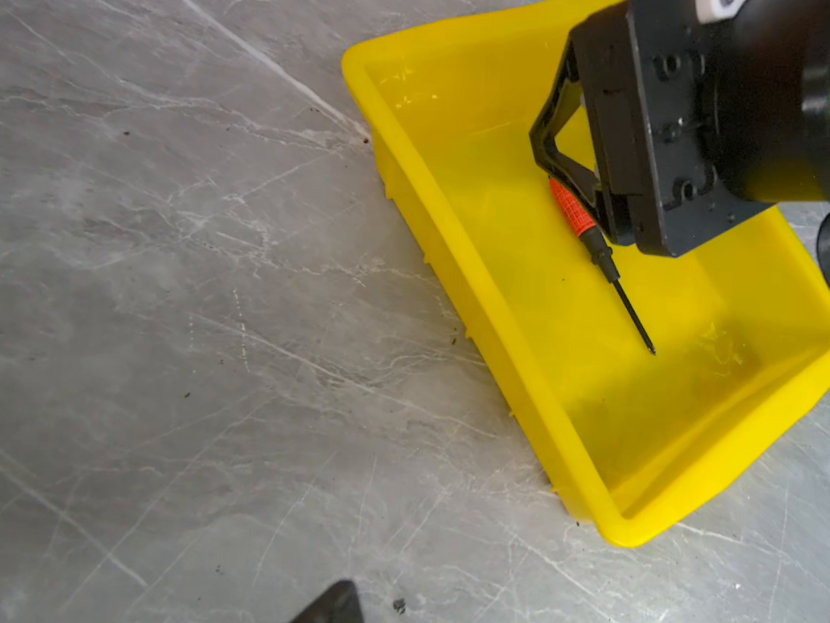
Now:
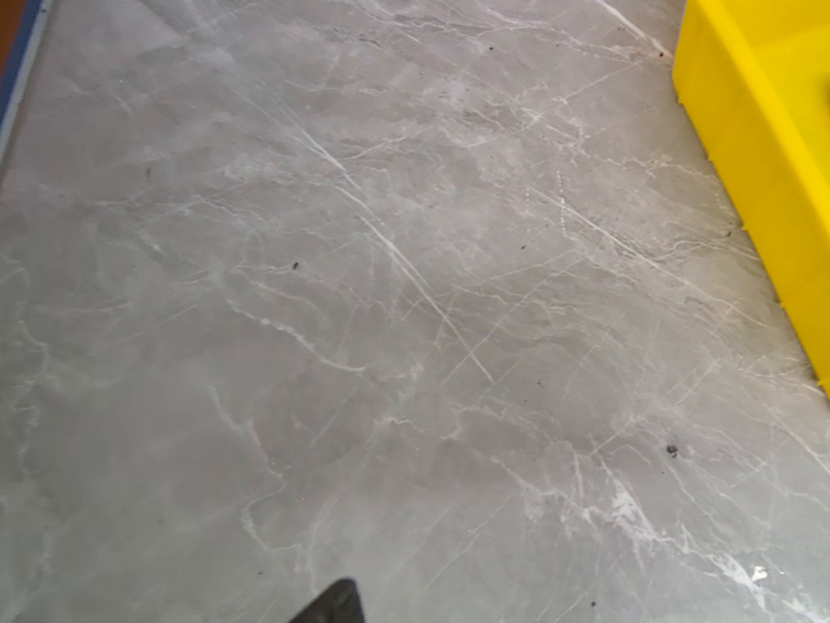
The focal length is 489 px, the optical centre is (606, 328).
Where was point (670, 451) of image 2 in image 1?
[398, 607]
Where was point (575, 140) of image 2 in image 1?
[257, 249]
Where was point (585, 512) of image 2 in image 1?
out of view
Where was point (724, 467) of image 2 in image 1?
[460, 606]
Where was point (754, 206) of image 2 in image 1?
[470, 318]
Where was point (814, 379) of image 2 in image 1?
[548, 484]
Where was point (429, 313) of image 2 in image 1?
[33, 513]
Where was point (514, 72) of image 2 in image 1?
[164, 165]
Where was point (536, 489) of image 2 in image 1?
out of view
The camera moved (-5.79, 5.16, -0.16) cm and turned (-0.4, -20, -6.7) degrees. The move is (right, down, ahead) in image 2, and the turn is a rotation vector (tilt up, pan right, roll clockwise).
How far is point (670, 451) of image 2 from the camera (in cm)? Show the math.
Same point in image 1: (398, 607)
Lens distortion: small, but non-square pixels can throw off triangulation
Depth by eye ≈ 24.3 cm
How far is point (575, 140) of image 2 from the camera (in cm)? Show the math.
Same point in image 1: (257, 249)
Lens distortion: small, but non-square pixels can throw off triangulation
Depth by eye ≈ 29.7 cm
